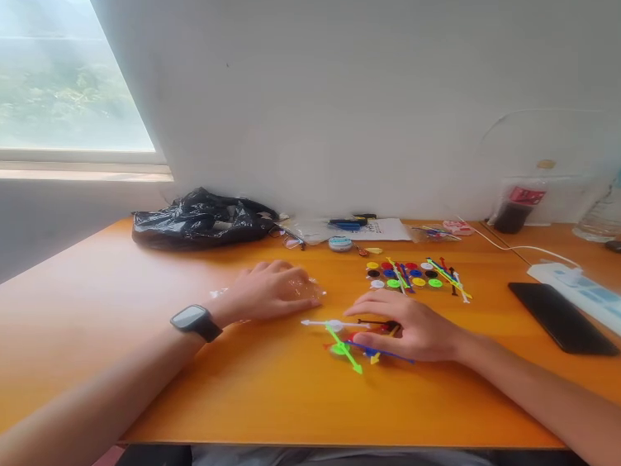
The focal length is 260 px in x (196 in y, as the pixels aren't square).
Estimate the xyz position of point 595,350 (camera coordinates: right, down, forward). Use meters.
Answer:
(0.391, 0.215, 0.326)

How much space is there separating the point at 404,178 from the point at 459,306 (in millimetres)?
421

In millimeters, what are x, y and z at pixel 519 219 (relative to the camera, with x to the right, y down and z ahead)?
(532, -45, 613)

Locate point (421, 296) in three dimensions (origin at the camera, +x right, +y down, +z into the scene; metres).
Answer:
(0.196, 0.149, 0.445)

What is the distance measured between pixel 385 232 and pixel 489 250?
0.795 ft

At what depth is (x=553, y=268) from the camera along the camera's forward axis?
1.546 feet

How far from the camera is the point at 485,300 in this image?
0.42m

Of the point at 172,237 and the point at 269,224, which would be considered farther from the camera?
the point at 269,224

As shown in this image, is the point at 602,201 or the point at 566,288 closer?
the point at 566,288

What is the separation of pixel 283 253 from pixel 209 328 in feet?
0.89

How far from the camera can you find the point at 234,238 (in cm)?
59.6

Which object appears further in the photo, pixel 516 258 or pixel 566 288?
pixel 516 258

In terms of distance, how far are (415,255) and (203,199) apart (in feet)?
1.79

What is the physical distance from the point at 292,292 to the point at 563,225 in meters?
0.79

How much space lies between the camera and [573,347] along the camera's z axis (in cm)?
33.3

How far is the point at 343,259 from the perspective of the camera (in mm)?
557

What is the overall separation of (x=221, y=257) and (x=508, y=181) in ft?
2.41

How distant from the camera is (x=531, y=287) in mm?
443

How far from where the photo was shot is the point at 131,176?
0.81 m

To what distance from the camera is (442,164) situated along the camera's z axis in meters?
0.61

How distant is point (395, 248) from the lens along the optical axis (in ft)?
1.91
